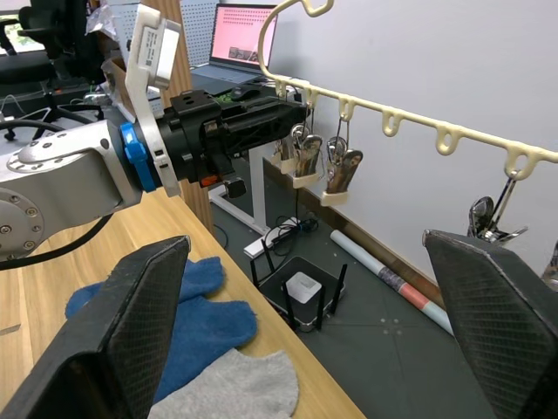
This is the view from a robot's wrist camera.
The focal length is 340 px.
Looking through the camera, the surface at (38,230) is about 20.5 centimetres away.
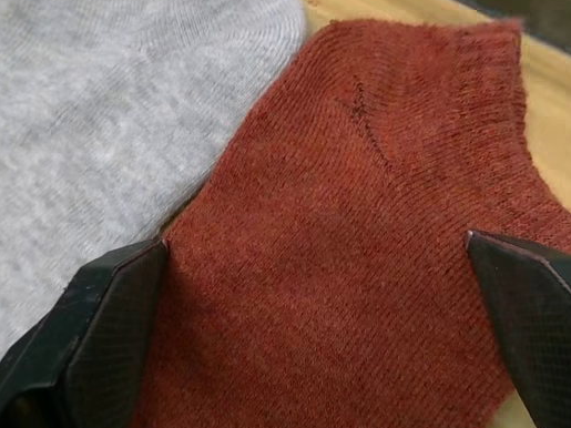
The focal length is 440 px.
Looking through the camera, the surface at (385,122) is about 10.9 centimetres away.
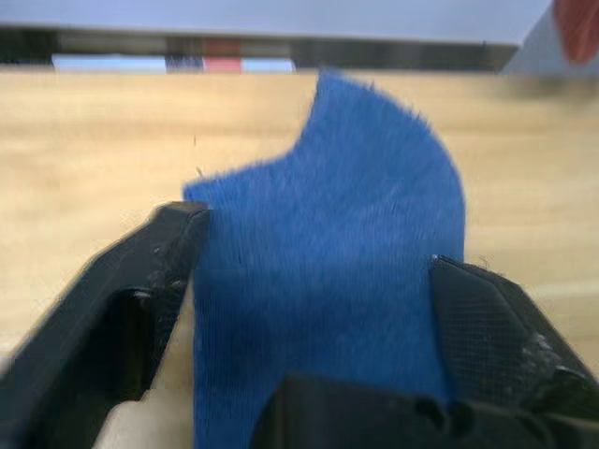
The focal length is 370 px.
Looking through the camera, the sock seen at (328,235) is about 10.8 centimetres away.
